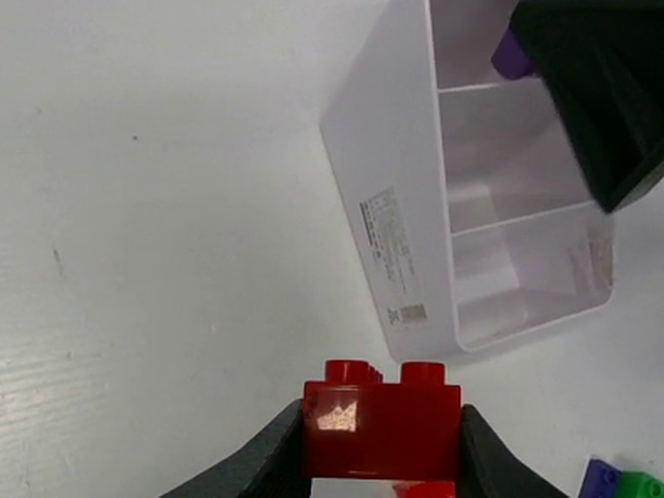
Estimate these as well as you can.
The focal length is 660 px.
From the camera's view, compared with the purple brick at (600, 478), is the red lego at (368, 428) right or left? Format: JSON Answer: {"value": "left"}
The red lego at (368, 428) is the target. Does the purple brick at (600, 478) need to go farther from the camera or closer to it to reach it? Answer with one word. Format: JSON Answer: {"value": "closer"}
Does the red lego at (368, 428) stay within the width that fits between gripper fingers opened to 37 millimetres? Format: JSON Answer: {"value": true}
